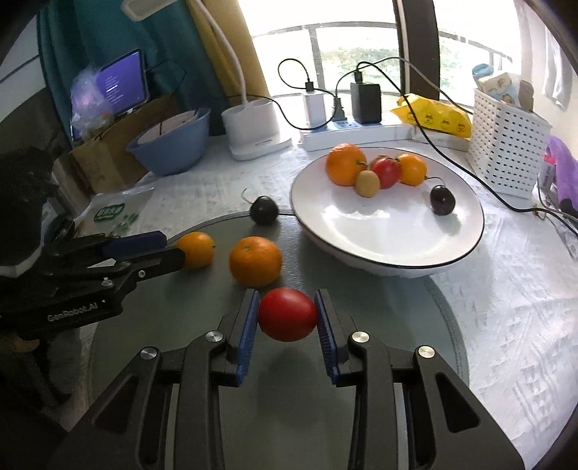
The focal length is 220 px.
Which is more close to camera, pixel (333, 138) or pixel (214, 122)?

Pixel (333, 138).

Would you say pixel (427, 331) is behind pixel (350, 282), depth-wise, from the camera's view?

No.

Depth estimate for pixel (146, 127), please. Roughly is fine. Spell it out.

Three hundred fifty-five millimetres.

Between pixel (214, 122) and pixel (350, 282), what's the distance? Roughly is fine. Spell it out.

Four hundred twenty-nine millimetres.

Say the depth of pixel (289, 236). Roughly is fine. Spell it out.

One hundred ninety-seven millimetres.

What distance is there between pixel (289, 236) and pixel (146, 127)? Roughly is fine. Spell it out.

Four hundred three millimetres.

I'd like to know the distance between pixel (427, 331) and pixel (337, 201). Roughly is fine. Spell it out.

One hundred forty-one millimetres.

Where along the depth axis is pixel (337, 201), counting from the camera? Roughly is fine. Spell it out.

Two hundred nine millimetres.

